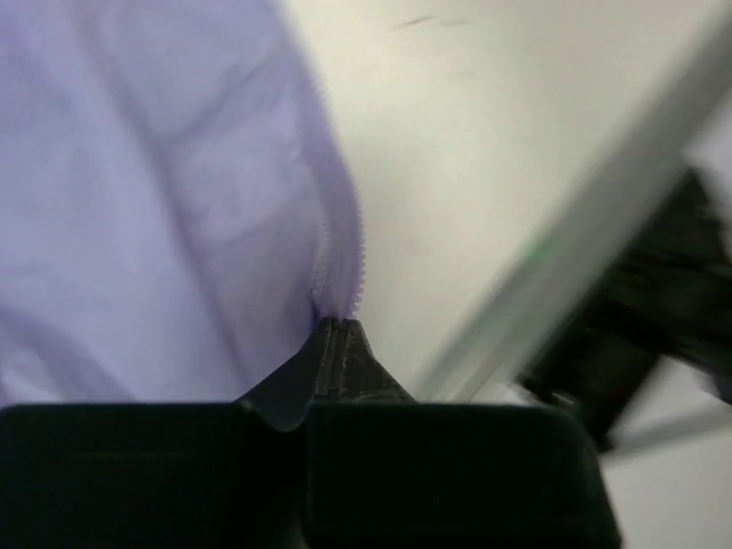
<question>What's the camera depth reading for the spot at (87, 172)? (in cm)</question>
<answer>19.3 cm</answer>
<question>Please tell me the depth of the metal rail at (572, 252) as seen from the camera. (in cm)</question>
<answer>30.4 cm</answer>
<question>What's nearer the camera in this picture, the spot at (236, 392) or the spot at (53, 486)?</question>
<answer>the spot at (53, 486)</answer>
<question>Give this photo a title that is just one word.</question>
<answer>Fabric</answer>
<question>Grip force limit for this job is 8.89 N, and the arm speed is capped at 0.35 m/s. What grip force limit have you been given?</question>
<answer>My grip force limit is 8.89 N.</answer>
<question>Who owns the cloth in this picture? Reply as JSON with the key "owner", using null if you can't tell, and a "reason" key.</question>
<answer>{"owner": null, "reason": "The photo doesn't show who it belongs to."}</answer>
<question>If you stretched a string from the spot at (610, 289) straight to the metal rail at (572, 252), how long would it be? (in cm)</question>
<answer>3.9 cm</answer>
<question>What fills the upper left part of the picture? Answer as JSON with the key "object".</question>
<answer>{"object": "pale purple cloth"}</answer>
